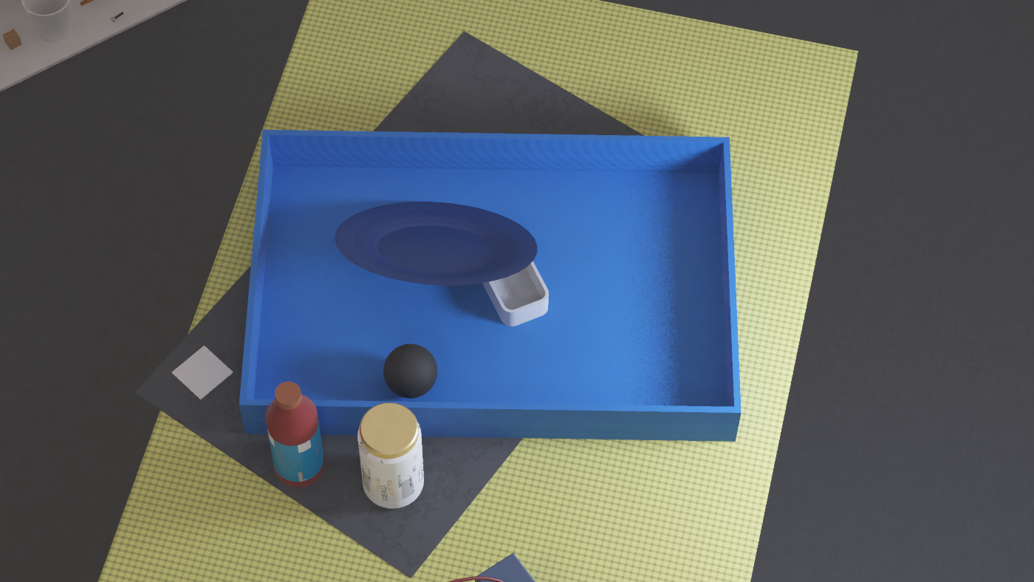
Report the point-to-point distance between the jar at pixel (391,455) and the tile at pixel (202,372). 0.34 meters
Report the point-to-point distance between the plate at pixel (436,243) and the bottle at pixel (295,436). 0.36 meters
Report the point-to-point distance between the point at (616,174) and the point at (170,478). 0.70 meters
